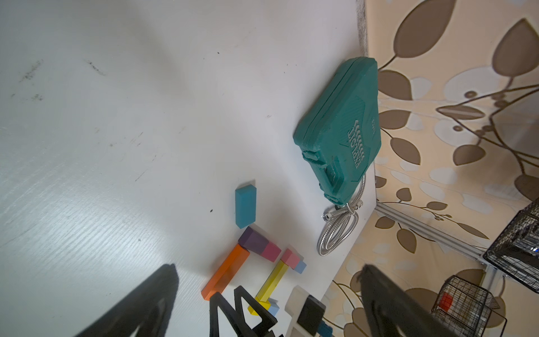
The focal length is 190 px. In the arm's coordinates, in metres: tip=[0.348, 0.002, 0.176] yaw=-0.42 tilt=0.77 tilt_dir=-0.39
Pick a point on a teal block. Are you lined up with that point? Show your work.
Teal block: pixel (246, 193)
Where the gripper would land if lowered straight down: (164, 168)
Offset right in the picture ≈ 0.092 m
Offset up in the picture ≈ -0.064 m
Picture right, in the arm's axes = (cos(yaw), sin(yaw)) = (cos(-0.42), sin(-0.42)) = (0.913, -0.408)
Picture up, in the arm's axes = (-sin(yaw), cos(yaw)) = (0.408, 0.913)
Move = offset right × picture right + offset up × picture up = 0.092 × (0.913, -0.408) + (-0.064) × (0.408, 0.913) = (0.058, -0.096) m
Target = tip + move = (0.348, 0.002) + (0.058, -0.096) = (0.406, -0.094) m
Distance to move = √(0.058² + (-0.096)²) = 0.112 m
Lined up (within 0.02 m)? 0.112 ≥ 0.02, so no
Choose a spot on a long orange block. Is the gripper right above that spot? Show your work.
Long orange block: pixel (238, 255)
Where the gripper would land if lowered straight down: (164, 168)
Offset right in the picture ≈ 0.073 m
Offset up in the picture ≈ -0.170 m
Picture right, in the arm's axes = (cos(yaw), sin(yaw)) = (cos(-0.42), sin(-0.42)) = (0.913, -0.408)
Picture up, in the arm's axes = (-sin(yaw), cos(yaw)) = (0.408, 0.913)
Move = offset right × picture right + offset up × picture up = 0.073 × (0.913, -0.408) + (-0.170) × (0.408, 0.913) = (-0.003, -0.185) m
Target = tip + move = (0.348, 0.002) + (-0.003, -0.185) = (0.345, -0.183) m
Distance to move = √((-0.003)² + (-0.185)²) = 0.185 m
Lined up (within 0.02 m)? 0.185 ≥ 0.02, so no
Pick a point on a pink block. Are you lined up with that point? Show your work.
Pink block: pixel (272, 250)
Where the gripper would land if lowered straight down: (164, 168)
Offset right in the picture ≈ 0.145 m
Offset up in the picture ≈ -0.211 m
Picture right, in the arm's axes = (cos(yaw), sin(yaw)) = (cos(-0.42), sin(-0.42)) = (0.913, -0.408)
Picture up, in the arm's axes = (-sin(yaw), cos(yaw)) = (0.408, 0.913)
Move = offset right × picture right + offset up × picture up = 0.145 × (0.913, -0.408) + (-0.211) × (0.408, 0.913) = (0.046, -0.252) m
Target = tip + move = (0.348, 0.002) + (0.046, -0.252) = (0.394, -0.250) m
Distance to move = √(0.046² + (-0.252)²) = 0.256 m
Lined up (within 0.02 m)? 0.256 ≥ 0.02, so no
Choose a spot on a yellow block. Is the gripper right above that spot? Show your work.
Yellow block: pixel (279, 269)
Where the gripper would land if lowered straight down: (164, 168)
Offset right in the picture ≈ 0.172 m
Offset up in the picture ≈ -0.290 m
Picture right, in the arm's axes = (cos(yaw), sin(yaw)) = (cos(-0.42), sin(-0.42)) = (0.913, -0.408)
Picture up, in the arm's axes = (-sin(yaw), cos(yaw)) = (0.408, 0.913)
Move = offset right × picture right + offset up × picture up = 0.172 × (0.913, -0.408) + (-0.290) × (0.408, 0.913) = (0.039, -0.335) m
Target = tip + move = (0.348, 0.002) + (0.039, -0.335) = (0.387, -0.333) m
Distance to move = √(0.039² + (-0.335)²) = 0.337 m
Lined up (within 0.02 m)? 0.337 ≥ 0.02, so no
